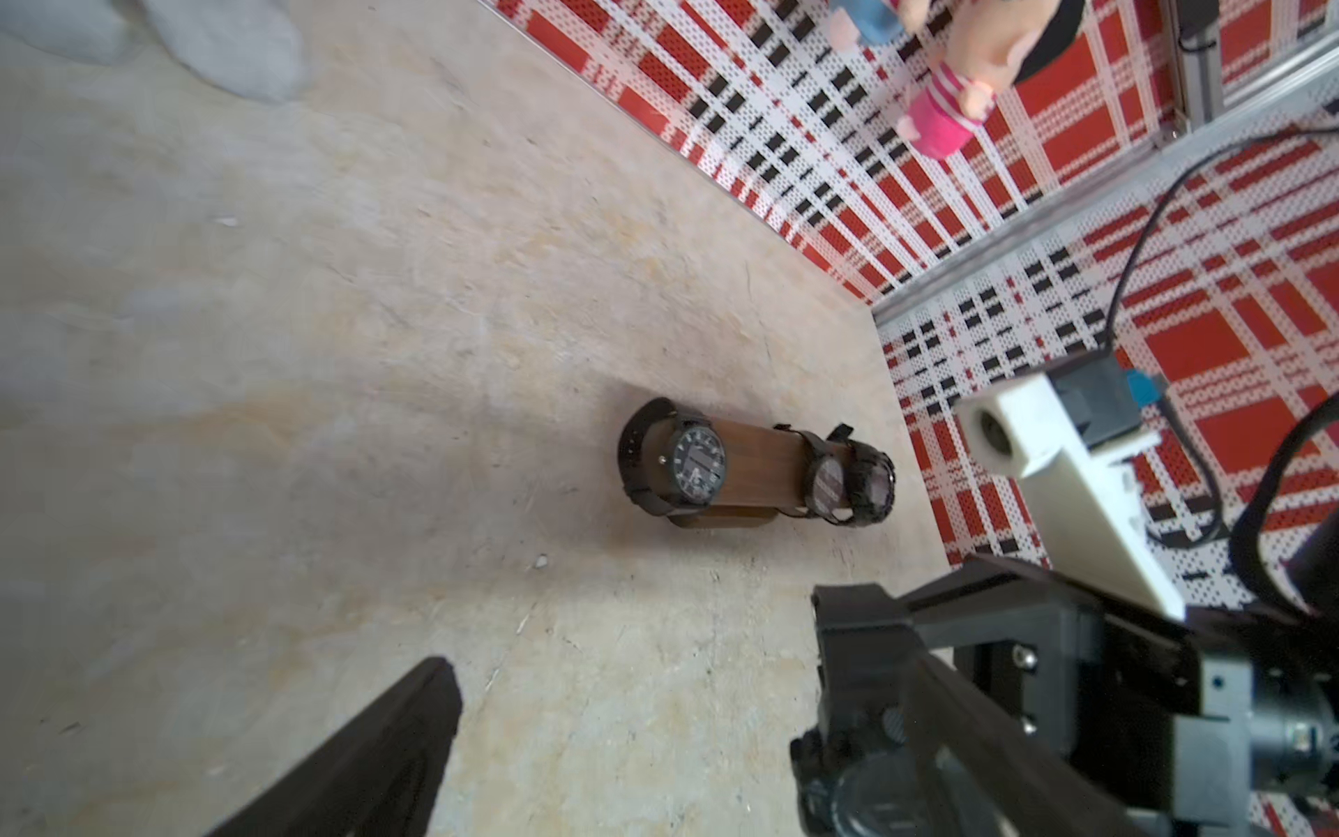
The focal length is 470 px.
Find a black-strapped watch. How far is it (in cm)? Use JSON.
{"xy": [671, 451], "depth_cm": 24.5}
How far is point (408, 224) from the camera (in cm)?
29.1
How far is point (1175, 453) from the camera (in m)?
0.58
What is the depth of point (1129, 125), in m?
0.62
